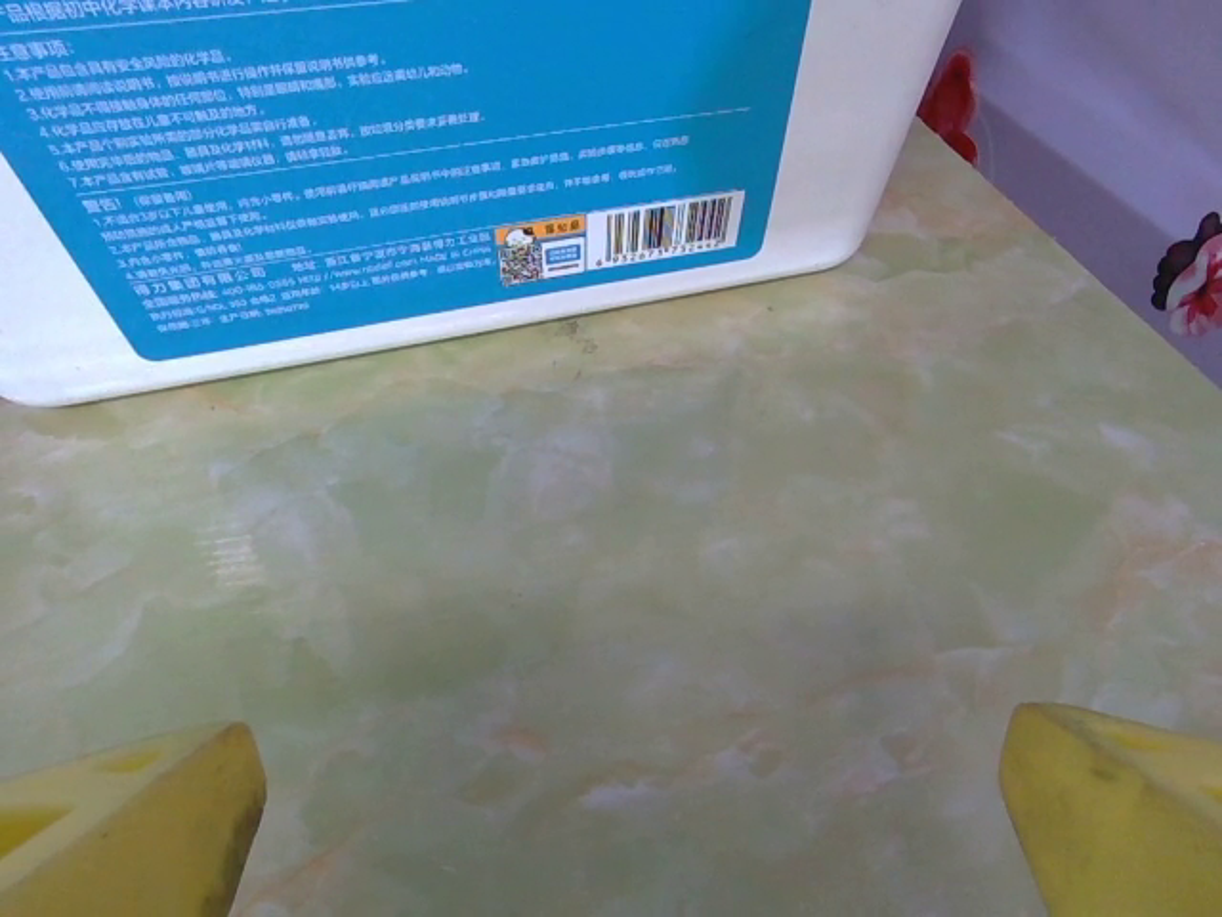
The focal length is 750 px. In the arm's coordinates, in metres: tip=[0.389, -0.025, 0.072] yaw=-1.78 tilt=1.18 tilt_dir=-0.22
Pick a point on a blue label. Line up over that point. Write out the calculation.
Blue label: pixel (256, 170)
Going straight down, the gripper lands at: (627, 878)
Error right in the picture ≈ -0.083 m
Error up in the picture ≈ 0.129 m
Picture right, in the arm's axes = (cos(yaw), sin(yaw)) = (cos(-1.78), sin(-1.78)) = (-0.208, -0.978)
Picture up, in the arm's axes = (-sin(yaw), cos(yaw)) = (0.978, -0.208)
Move = error right × picture right + error up × picture up = -0.083 × (-0.208, -0.978) + 0.129 × (0.978, -0.208) = (0.143, 0.054) m
New position = tip + move = (0.389, -0.025) + (0.143, 0.054) = (0.532, 0.029) m
Distance to move = √(0.143² + 0.054²) = 0.153 m
Lined up before the move (within 0.02 m)? 0.153 ≥ 0.02, so no
